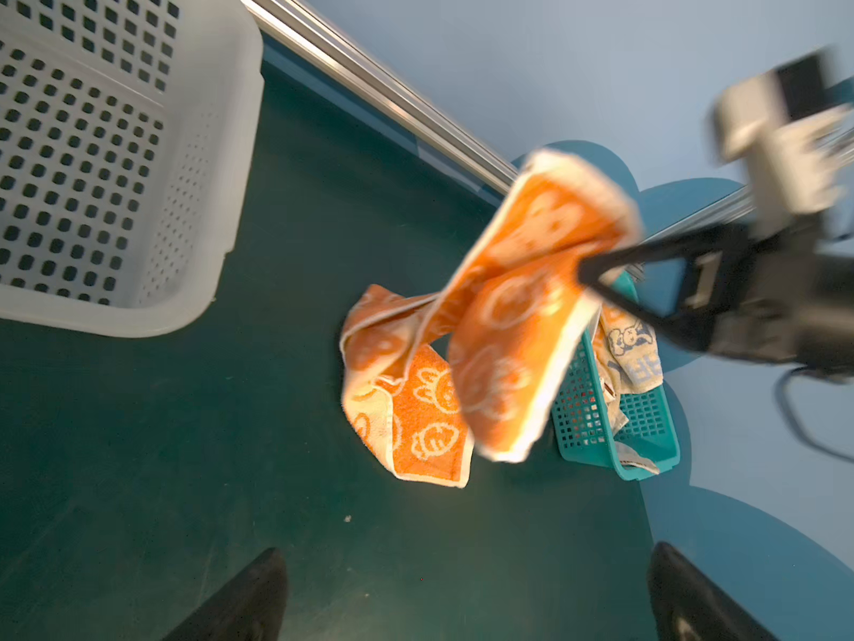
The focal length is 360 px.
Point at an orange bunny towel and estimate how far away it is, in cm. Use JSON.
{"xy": [515, 308], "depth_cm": 24.5}
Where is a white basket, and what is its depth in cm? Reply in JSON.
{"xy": [113, 94], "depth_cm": 26.5}
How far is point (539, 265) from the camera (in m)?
0.243
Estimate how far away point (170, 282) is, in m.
0.202
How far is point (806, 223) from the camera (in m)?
0.167
